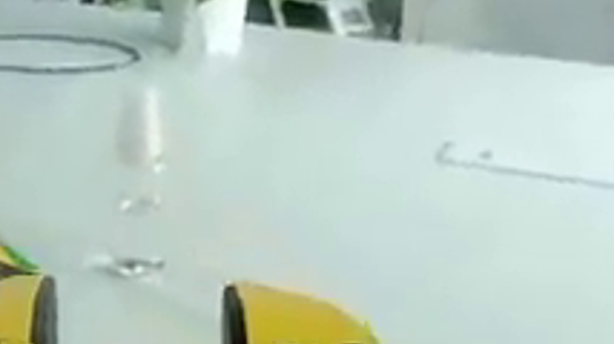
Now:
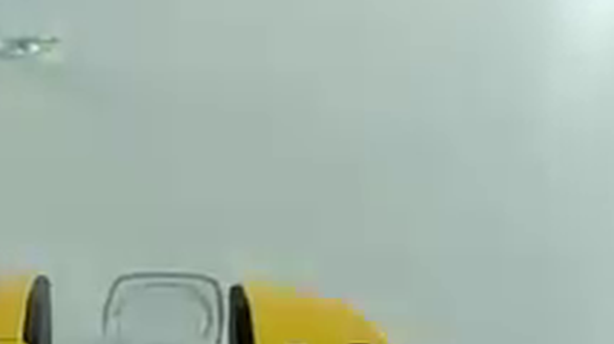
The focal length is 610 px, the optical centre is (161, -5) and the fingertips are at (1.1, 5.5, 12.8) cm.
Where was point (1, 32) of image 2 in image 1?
[112, 249]
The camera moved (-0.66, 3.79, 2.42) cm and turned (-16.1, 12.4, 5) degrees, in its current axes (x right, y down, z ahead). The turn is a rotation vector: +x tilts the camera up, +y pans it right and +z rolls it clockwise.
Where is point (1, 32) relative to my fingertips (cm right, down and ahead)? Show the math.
Same point in image 1: (112, 249)
Lens distortion: too large to triangulate
Depth by eye: about 33.8 cm
Right of the camera: about -9.1 cm
Down from the camera: about 2.1 cm
From the fingertips = (right, down, depth) - fingertips = (-9.1, 2.1, 33.8) - (1.1, 5.5, 12.8) = (-10.2, -3.4, 21.0) cm
If I closed now, would that point be between the fingertips? no
